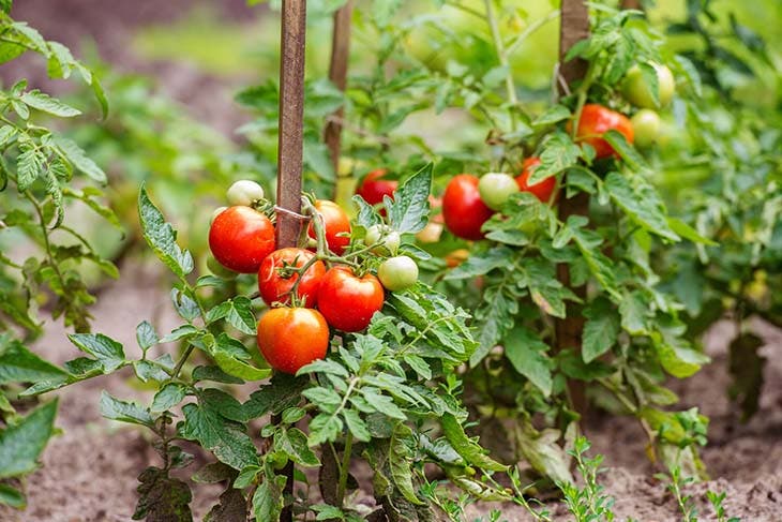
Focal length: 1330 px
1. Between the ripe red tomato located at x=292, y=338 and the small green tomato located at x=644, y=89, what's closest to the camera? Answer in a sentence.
That would be the ripe red tomato.
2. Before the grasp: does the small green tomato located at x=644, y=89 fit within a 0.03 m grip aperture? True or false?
False
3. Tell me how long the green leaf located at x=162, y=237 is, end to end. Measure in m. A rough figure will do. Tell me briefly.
Maybe 0.1 m.
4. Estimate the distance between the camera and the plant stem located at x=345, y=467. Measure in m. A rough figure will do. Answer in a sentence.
Its depth is about 1.3 m.
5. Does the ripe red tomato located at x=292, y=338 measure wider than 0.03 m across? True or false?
True
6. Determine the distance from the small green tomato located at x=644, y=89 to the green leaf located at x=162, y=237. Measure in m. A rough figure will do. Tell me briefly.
About 0.6 m apart.
